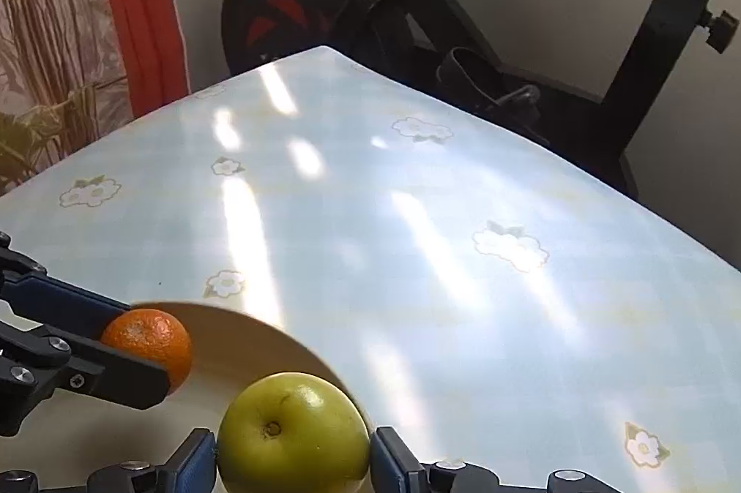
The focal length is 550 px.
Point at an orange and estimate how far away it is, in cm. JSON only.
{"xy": [154, 334], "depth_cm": 20.4}
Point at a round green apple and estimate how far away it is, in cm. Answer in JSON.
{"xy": [291, 440], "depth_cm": 13.1}
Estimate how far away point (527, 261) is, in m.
0.29
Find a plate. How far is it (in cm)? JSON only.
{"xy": [72, 434], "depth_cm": 23.1}
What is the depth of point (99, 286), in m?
0.30
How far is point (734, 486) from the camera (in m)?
0.19
